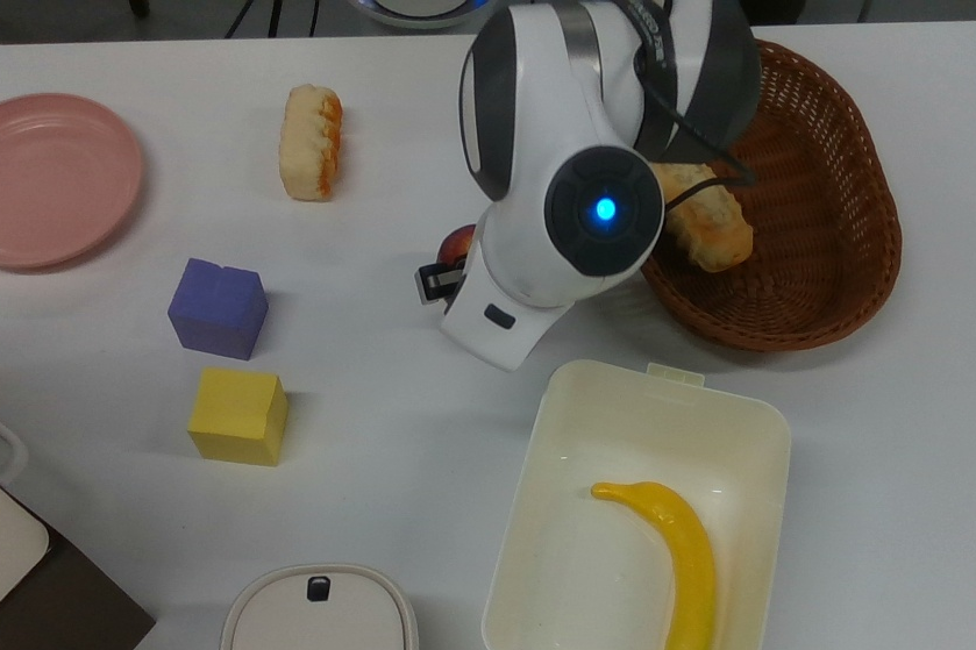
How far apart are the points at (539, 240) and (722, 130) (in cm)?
14.6
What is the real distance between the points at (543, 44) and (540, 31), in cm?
0.9
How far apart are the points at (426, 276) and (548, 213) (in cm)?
25.3
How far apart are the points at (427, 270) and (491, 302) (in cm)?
11.6
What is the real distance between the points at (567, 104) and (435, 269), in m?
0.248
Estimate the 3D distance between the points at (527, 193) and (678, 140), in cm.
11.5
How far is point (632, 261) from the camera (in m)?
0.581
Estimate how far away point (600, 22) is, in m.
0.600
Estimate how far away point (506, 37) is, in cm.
59.6
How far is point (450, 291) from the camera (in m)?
0.854
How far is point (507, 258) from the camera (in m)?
0.632
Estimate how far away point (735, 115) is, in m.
0.620
